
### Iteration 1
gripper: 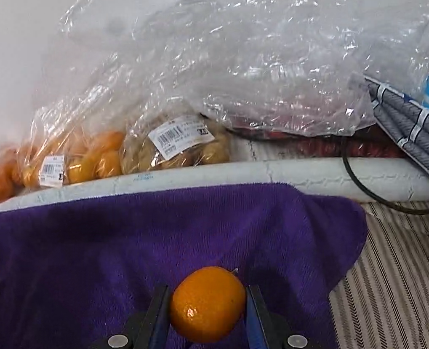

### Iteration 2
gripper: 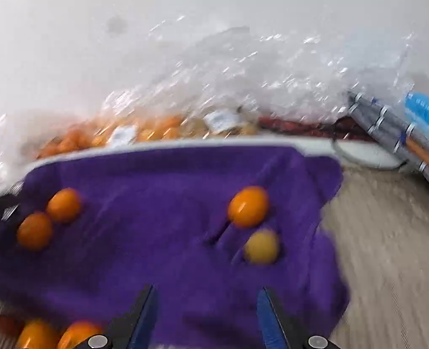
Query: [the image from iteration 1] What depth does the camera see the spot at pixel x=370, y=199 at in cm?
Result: 18

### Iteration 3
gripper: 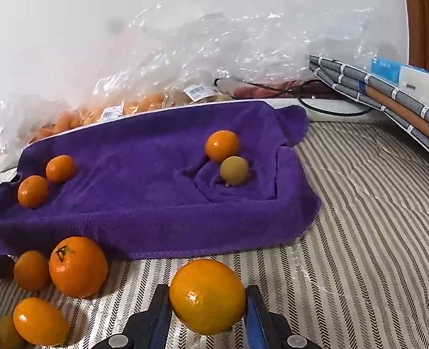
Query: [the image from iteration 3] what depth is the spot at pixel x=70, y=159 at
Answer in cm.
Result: 29
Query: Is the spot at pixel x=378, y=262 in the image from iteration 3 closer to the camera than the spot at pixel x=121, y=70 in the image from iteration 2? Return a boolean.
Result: true
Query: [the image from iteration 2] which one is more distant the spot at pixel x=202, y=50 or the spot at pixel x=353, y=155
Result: spot at pixel x=202, y=50
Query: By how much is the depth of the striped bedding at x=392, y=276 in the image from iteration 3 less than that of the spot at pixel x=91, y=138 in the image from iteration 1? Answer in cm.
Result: 14
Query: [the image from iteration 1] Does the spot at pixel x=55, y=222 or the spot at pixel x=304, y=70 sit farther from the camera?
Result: spot at pixel x=304, y=70
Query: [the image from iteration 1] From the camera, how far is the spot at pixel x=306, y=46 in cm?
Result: 24
